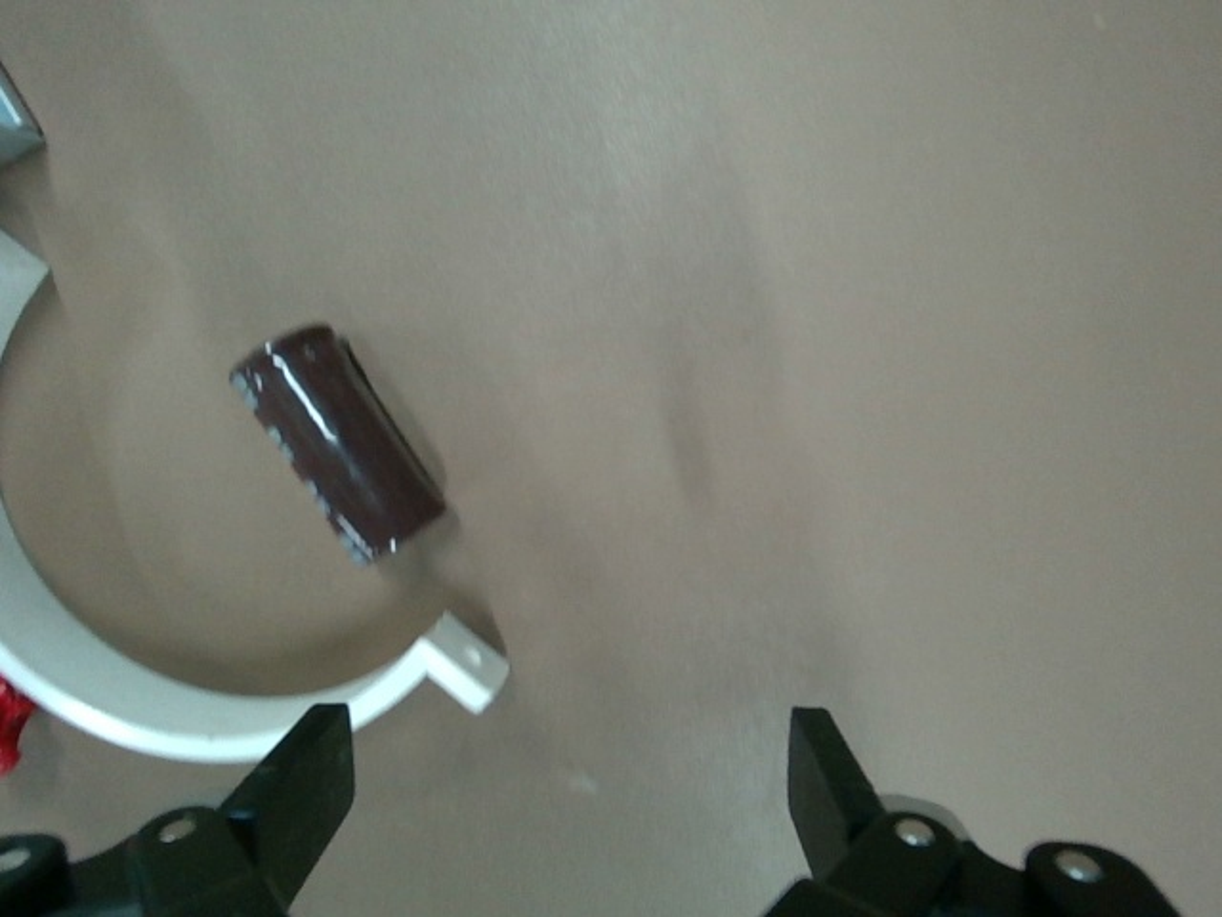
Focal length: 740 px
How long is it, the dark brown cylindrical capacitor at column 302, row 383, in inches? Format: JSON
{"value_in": 2.4}
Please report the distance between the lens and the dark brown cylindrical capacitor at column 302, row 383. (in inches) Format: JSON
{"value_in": 7.5}
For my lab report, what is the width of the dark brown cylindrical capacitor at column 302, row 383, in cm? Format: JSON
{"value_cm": 2.8}
